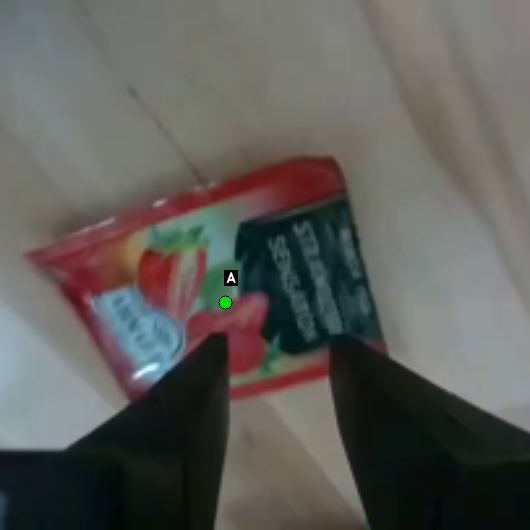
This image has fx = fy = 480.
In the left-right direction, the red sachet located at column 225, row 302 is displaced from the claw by 0.5 inches left.
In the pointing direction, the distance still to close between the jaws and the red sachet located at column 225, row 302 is 0.5 inches.
